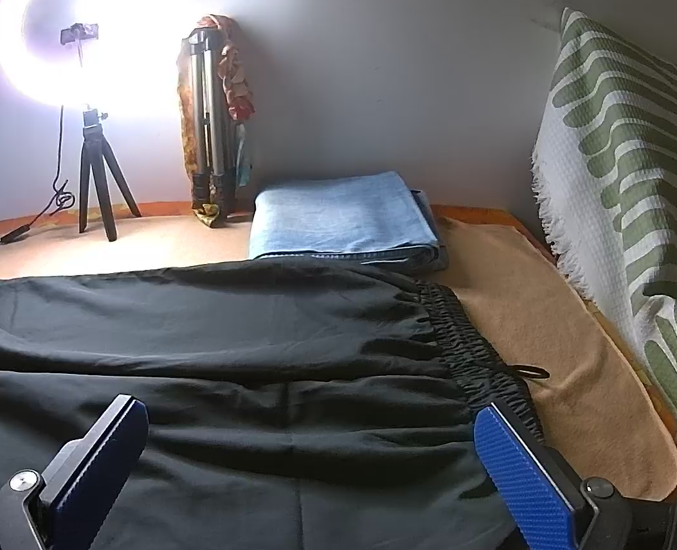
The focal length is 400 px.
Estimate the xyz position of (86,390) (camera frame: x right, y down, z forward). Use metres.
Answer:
(-0.195, 0.091, 0.256)

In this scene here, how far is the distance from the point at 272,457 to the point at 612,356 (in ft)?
1.16

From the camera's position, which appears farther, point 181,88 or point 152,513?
point 181,88

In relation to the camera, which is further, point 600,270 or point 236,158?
point 236,158

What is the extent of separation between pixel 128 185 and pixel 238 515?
56.7 centimetres

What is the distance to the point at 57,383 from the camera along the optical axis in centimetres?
25.6

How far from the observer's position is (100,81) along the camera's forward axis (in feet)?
1.56

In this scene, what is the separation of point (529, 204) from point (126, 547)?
799 millimetres

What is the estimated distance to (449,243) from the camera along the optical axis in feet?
1.73

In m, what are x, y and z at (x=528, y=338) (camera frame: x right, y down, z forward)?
(0.195, 0.064, 0.371)

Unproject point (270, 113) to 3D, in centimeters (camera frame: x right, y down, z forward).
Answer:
(-10.3, -25.5, 58.3)

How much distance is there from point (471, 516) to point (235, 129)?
542 millimetres

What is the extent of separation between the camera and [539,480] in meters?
0.07

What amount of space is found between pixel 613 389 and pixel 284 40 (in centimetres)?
61.3

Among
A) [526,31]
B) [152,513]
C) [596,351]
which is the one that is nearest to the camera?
[152,513]

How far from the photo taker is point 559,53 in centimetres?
54.6

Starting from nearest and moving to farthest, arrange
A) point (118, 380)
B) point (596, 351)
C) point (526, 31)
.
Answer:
point (118, 380)
point (596, 351)
point (526, 31)

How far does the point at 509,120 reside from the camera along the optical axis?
24.45 inches

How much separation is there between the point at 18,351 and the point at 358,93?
22.54 inches

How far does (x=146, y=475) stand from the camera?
0.22 m

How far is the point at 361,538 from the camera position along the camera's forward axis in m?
0.20

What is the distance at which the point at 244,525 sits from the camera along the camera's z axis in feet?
0.67

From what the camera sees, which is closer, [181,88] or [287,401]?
[287,401]
